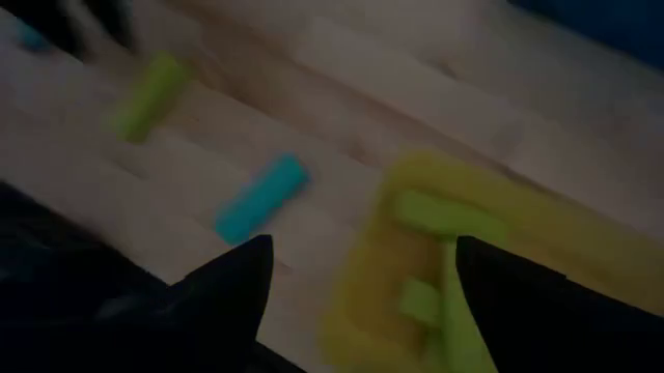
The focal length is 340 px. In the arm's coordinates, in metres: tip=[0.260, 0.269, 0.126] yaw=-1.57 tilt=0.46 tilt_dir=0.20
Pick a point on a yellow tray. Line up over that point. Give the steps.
Yellow tray: pixel (342, 300)
Going straight down, the gripper lands at: (368, 230)
Error right in the image ~ -0.018 m
Error up in the image ~ -0.049 m
Image right, in the arm's axes = (cos(yaw), sin(yaw)) = (cos(-1.57), sin(-1.57)) = (0.001, -1.000)
Image up, in the arm's axes = (-sin(yaw), cos(yaw)) = (1.000, 0.001)
Move = error right * image right + error up * image up = -0.018 * (0.001, -1.000) + (-0.049) * (1.000, 0.001) = (-0.049, 0.018) m
New position = tip + move = (0.260, 0.269) + (-0.049, 0.018) = (0.211, 0.287) m
Distance to move = sqrt((-0.049)**2 + 0.018**2) = 0.052 m
Lined up before the move (within 0.02 m)? 0.052 >= 0.02, so no
